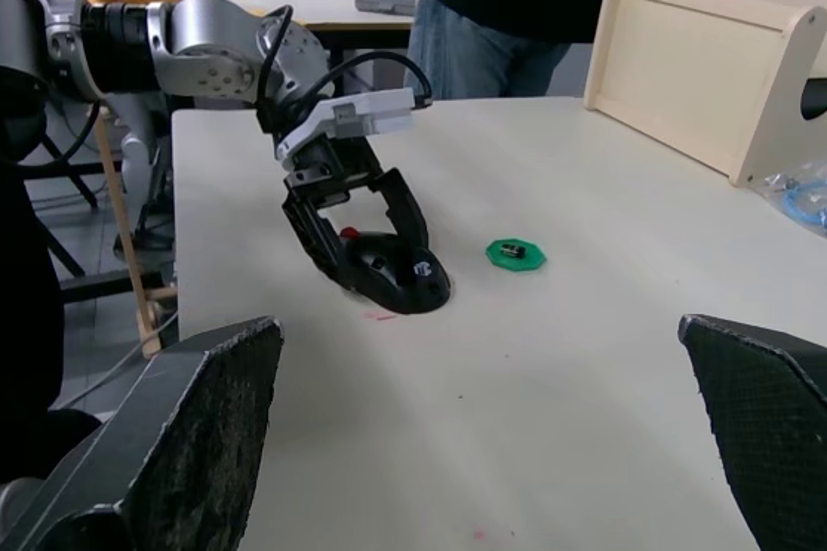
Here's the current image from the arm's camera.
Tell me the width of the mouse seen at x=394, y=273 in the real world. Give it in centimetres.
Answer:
roughly 6.6 centimetres
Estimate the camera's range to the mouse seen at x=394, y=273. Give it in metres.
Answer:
roughly 0.400 metres
